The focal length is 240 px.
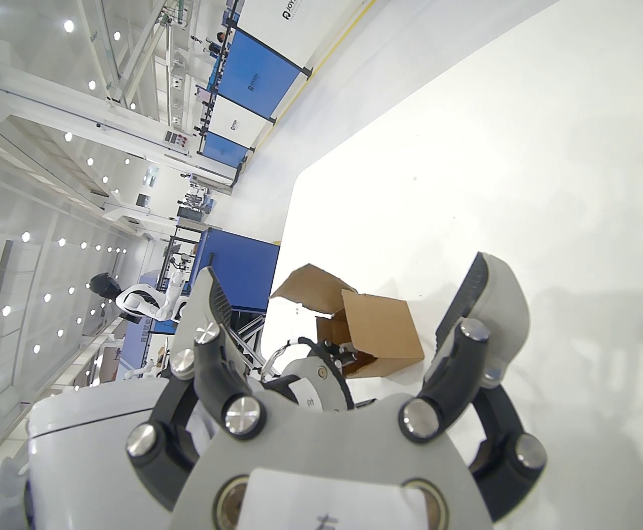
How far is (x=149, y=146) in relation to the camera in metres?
4.269

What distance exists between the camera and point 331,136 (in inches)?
88.33

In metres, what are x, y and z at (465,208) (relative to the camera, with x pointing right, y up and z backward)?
(0.174, 0.061, -0.306)

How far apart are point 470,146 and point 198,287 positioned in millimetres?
368

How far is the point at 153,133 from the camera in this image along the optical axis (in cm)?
425.2

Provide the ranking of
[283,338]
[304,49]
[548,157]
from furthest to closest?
[304,49] > [283,338] > [548,157]

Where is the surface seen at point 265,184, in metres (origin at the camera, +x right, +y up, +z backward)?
(-0.960, 1.127, -3.762)

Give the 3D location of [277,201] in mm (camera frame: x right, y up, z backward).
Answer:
(-639, 707, -3105)

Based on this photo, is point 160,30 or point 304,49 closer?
point 304,49

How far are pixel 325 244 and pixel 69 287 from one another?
6.984 m

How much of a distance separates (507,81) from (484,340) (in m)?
0.383

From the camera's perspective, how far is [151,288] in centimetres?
215.5

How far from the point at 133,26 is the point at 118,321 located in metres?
5.713

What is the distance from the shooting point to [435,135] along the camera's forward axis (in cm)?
37.5

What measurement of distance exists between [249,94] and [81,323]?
19.587 ft

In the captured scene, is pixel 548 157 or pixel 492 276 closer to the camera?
pixel 492 276

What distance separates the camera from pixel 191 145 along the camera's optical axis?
4.964 meters

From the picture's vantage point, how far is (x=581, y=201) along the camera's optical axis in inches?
8.35

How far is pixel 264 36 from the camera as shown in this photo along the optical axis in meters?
2.801

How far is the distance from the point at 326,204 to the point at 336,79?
2.572 meters

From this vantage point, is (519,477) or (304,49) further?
(304,49)

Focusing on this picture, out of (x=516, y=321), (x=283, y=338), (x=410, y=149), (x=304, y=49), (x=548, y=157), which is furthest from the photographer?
(x=304, y=49)

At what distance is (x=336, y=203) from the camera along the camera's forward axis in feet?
1.861
